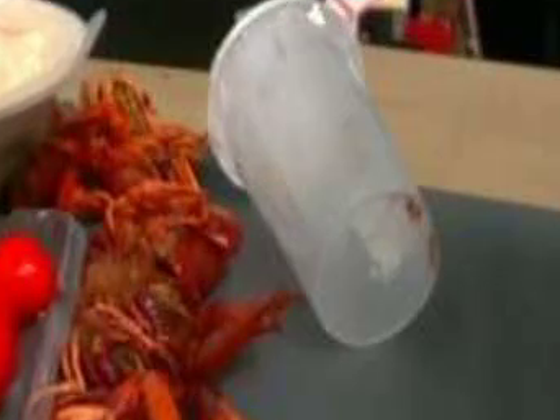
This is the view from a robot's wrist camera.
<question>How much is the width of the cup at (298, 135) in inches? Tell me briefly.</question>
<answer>Just about 2.8 inches.</answer>
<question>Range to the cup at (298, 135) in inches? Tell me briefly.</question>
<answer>Estimated at 14.9 inches.</answer>
